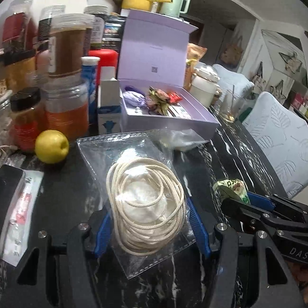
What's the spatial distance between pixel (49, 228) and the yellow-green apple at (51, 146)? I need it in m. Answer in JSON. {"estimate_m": 0.115}
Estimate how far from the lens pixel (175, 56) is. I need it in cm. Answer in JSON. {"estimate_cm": 40.3}
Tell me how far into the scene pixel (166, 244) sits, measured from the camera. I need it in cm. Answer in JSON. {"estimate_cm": 10.1}
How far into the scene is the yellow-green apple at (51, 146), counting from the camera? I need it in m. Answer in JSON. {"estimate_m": 0.174}
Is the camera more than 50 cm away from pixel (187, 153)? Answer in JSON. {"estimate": false}
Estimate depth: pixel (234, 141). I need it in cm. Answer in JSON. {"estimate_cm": 40.2}
